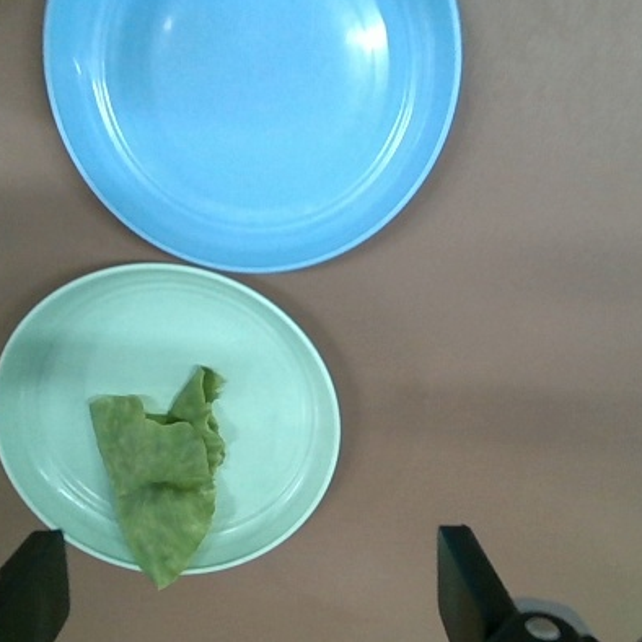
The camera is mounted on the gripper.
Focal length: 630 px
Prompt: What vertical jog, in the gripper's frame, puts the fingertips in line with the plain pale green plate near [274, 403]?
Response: 2.2 cm down

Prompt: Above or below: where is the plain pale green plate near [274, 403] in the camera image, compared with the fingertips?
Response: Above

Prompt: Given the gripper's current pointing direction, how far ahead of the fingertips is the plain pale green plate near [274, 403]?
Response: 21.0 cm

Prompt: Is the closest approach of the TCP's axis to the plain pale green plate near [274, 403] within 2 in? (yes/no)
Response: Yes

